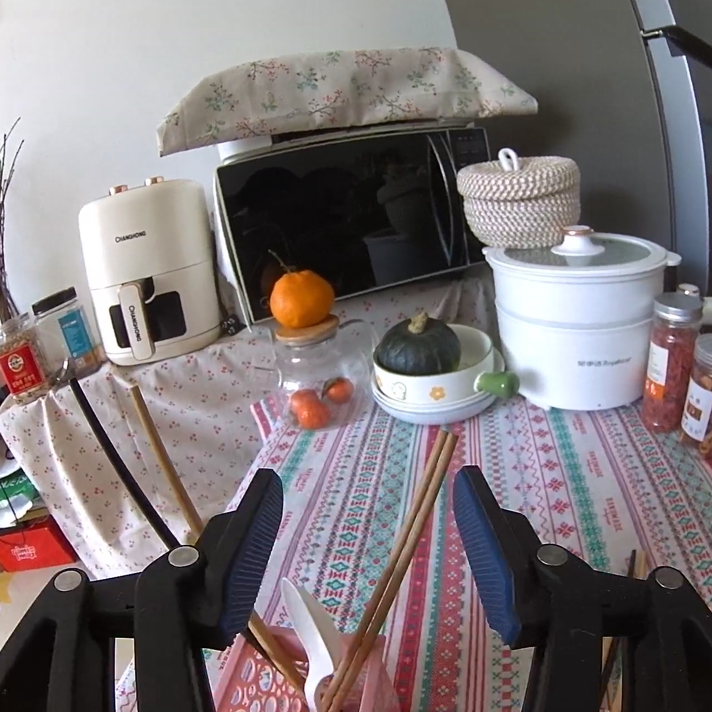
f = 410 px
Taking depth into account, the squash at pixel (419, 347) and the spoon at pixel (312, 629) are 36.3 cm apart.
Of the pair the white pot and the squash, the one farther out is the squash.
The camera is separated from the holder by 17.4 cm.
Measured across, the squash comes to 10.0 cm.
